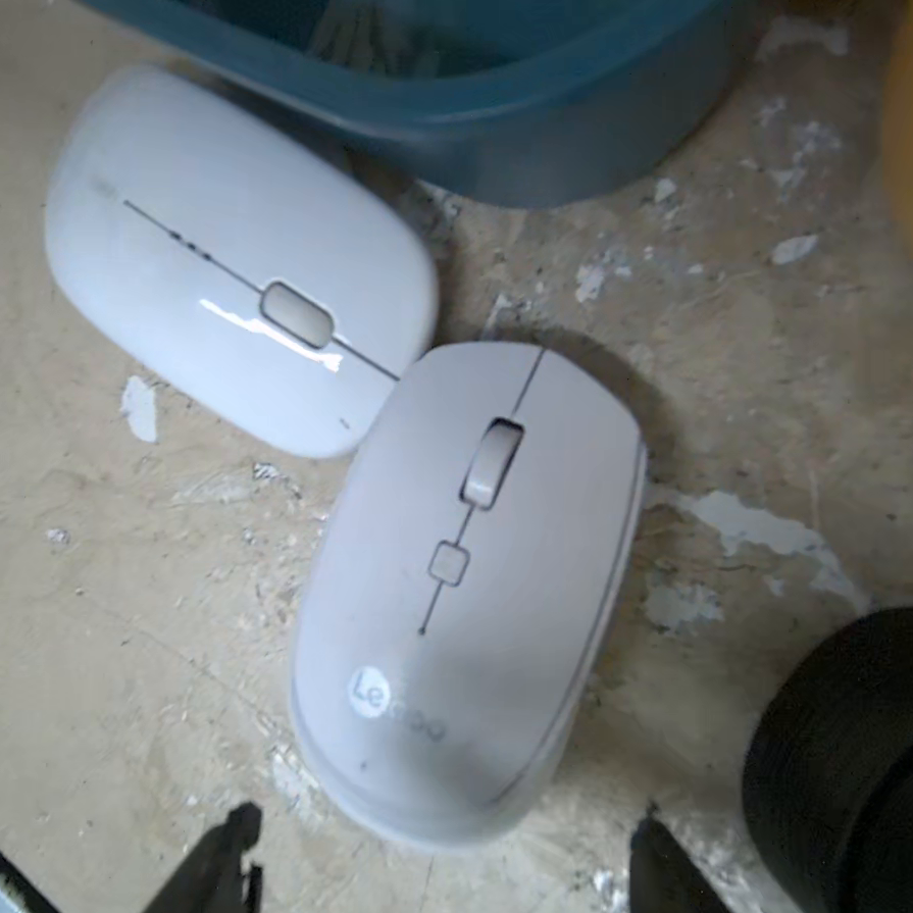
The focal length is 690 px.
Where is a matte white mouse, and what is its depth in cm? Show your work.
Location: (461, 594)
Edges: (322, 541), (602, 642)
Size in the image = √((602 − 322)² + (642 − 541)²) = 298 px
Actual size ≈ 5.6 cm
Distance from the camera = focal length × actual size / size in the image = 690 × 5.6 / 298 = 13.0 cm
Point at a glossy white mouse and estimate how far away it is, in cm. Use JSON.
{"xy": [236, 259], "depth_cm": 14.3}
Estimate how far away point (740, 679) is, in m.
0.14
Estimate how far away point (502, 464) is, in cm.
12.9
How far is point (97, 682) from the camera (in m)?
0.19
